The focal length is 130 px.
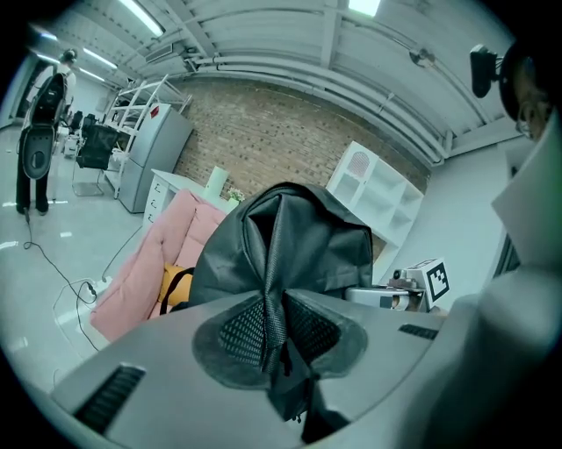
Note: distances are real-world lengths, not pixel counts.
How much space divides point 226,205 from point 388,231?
1774 mm

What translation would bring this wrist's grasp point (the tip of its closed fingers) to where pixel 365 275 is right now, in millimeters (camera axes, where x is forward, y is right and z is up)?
(82, 137, -32)

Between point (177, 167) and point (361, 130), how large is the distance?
260.3cm

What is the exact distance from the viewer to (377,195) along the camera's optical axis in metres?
1.174

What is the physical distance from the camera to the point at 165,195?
43.79 inches

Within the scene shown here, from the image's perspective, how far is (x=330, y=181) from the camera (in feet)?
3.892

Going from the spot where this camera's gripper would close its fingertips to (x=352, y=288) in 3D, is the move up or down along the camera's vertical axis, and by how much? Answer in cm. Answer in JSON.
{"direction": "down", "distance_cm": 4.2}

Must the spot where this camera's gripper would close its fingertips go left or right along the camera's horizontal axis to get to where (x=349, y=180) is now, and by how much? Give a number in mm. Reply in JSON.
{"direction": "right", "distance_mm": 627}

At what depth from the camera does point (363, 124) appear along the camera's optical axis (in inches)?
49.22

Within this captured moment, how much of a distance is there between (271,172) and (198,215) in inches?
42.33

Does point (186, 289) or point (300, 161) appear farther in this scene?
point (300, 161)

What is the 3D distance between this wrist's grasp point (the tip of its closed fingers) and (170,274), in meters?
0.592

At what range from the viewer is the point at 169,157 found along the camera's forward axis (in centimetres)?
141.4

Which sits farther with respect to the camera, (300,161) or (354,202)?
(300,161)

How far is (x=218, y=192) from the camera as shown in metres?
1.469

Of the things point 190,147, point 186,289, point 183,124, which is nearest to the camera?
point 186,289

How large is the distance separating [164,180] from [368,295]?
1.663 m

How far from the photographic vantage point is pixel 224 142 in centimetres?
151.2

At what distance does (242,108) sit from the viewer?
1421 millimetres

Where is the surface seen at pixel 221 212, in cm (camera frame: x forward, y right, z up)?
(69.6, -31.7, 6.8)

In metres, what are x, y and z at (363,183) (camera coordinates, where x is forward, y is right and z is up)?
(1.066, 0.767, 0.379)

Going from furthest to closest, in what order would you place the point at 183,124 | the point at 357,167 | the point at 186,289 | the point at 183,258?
the point at 183,124, the point at 357,167, the point at 183,258, the point at 186,289

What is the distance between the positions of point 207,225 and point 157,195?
1.111 meters

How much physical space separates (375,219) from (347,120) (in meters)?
1.247

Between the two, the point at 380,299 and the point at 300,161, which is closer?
the point at 380,299

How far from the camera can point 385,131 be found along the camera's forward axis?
46.31 inches

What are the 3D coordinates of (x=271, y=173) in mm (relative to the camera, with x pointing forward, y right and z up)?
(1479, -87, 605)
